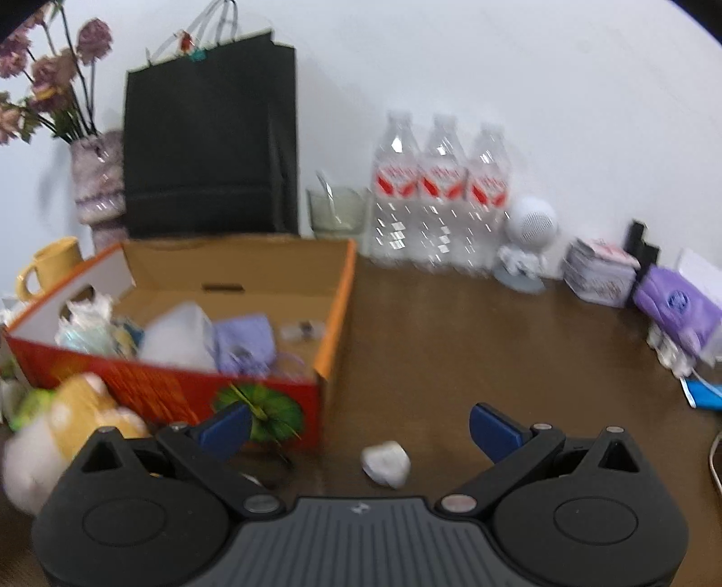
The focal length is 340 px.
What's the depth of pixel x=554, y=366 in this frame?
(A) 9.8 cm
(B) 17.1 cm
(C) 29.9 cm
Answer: C
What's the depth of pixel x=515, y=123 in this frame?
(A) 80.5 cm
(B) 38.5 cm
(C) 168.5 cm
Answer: B
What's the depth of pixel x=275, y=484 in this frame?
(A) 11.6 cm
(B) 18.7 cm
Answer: B
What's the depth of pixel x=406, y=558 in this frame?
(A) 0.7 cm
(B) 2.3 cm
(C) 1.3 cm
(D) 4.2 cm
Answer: D
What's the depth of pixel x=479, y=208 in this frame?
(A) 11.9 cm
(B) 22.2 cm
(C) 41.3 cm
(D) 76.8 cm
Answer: C
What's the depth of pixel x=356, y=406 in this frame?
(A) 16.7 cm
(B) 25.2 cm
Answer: B
